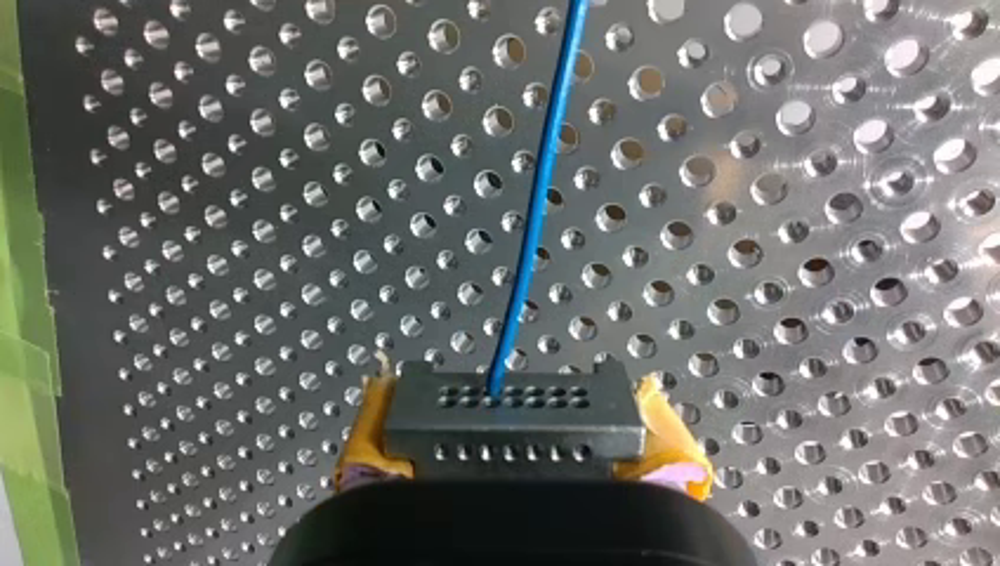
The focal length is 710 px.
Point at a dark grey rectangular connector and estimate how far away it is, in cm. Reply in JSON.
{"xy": [560, 428], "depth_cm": 11.4}
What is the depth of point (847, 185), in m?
0.193
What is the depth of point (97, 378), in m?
0.323
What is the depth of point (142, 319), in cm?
30.0
